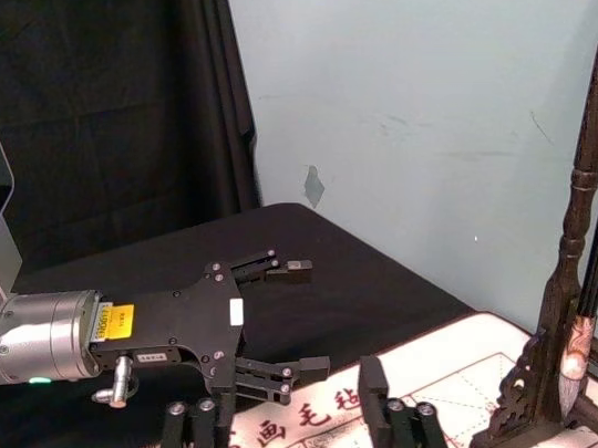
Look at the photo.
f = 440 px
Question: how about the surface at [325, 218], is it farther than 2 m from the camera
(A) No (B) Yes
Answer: A

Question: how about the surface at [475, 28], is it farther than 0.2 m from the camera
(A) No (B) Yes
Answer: B

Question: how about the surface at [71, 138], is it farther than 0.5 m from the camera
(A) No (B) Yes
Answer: B

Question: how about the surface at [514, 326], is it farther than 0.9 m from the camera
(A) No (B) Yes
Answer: A

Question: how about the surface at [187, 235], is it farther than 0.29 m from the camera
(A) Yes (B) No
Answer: A

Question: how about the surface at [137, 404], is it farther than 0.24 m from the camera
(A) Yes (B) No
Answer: A

